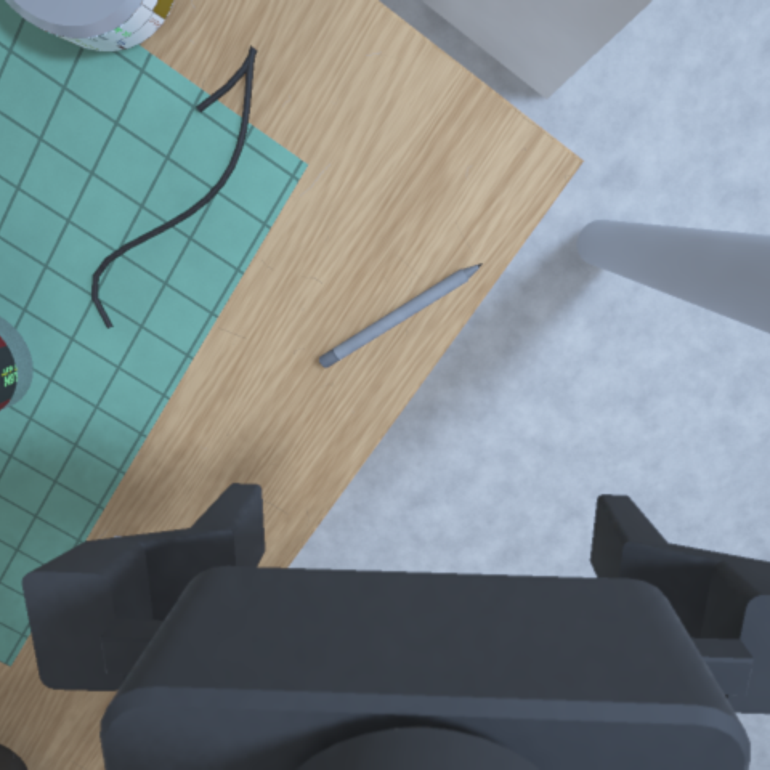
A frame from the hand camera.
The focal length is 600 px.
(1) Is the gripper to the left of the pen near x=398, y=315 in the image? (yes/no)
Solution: no
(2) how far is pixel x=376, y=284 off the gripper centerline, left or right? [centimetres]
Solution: left: 3.3 cm
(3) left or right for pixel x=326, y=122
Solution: left
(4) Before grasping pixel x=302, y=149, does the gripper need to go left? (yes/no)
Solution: yes
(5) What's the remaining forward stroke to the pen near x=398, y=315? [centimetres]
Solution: 20.4 cm
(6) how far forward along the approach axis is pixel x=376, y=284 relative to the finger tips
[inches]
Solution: 8.3 in
